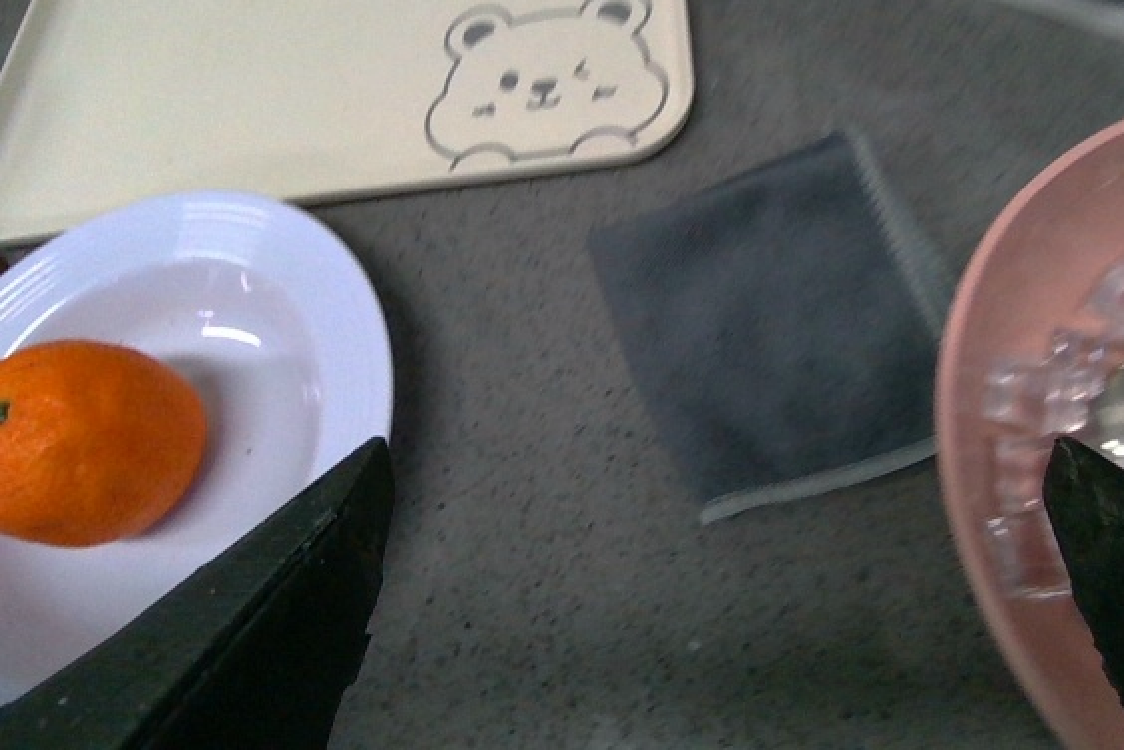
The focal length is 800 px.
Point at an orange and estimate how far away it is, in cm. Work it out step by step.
Position in the image: (104, 429)
Edge pixels: (103, 344), (103, 541)
Size in the image = 541 - 344 = 197 px
Real size ~ 6.8 cm
Depth = focal length * real size / size in the image = 800 * 6.8 / 197 = 27.6 cm
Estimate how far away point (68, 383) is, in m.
0.262
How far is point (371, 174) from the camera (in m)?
0.364
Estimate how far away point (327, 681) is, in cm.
8.4
